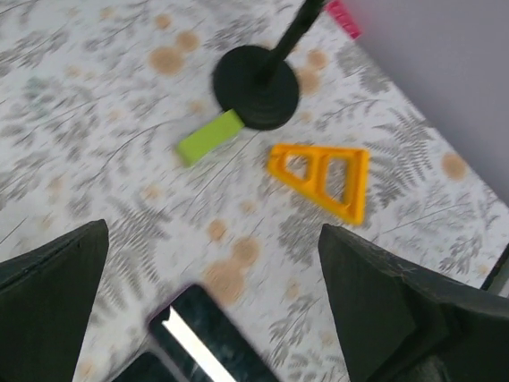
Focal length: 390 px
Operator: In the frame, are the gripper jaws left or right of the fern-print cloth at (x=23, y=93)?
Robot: right
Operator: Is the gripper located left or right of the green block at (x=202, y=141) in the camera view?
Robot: right
